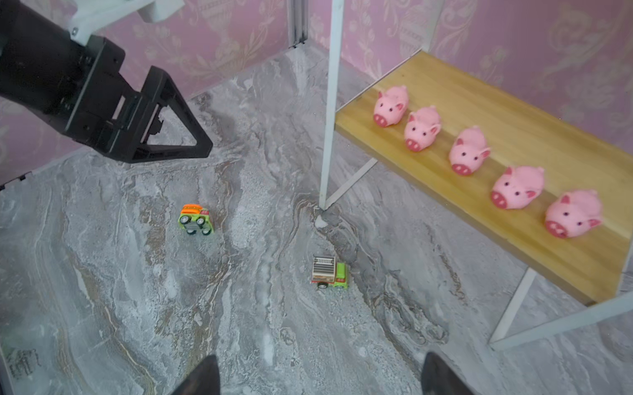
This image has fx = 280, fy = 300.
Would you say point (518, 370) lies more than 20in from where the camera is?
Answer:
no
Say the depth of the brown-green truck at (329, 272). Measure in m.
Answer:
0.352
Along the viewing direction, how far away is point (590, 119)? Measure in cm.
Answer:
41.4
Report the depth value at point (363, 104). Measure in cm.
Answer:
33.8
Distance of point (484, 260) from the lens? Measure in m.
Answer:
0.410
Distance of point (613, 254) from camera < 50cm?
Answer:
yes
